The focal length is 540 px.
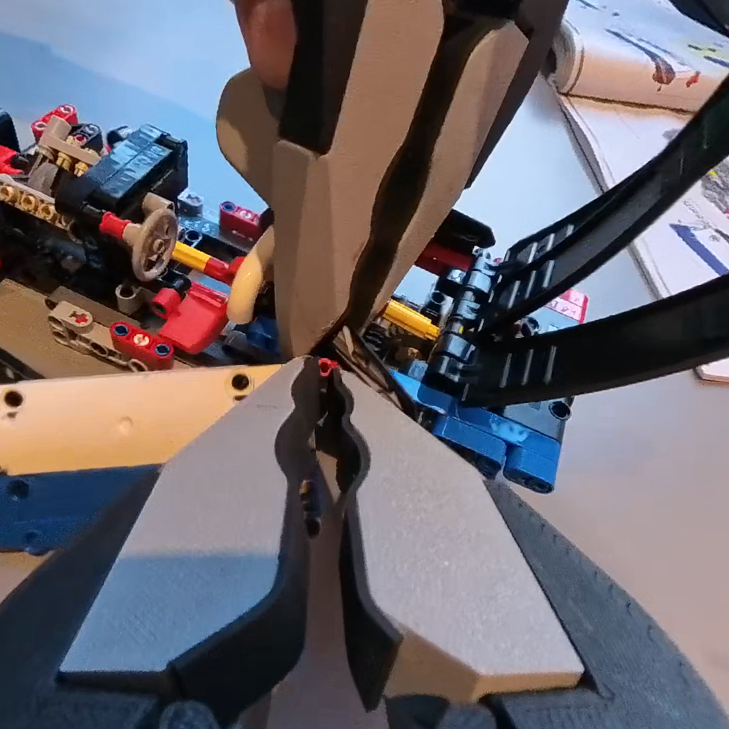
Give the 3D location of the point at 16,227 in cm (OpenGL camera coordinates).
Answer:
(-12.3, 4.7, -18.8)

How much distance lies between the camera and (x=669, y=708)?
6.0 cm

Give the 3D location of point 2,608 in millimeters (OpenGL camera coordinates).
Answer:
(-48, -33, -65)

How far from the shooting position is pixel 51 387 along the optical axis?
5.65 inches

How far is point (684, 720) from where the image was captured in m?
0.059

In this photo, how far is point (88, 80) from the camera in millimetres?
298

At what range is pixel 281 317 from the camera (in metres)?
0.155

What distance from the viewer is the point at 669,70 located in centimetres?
42.4

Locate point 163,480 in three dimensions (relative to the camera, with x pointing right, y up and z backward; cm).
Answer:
(-3.6, -2.1, -9.0)

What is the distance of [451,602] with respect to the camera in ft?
0.232

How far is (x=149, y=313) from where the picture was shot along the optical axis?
0.196 meters

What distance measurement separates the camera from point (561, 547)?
0.268 feet
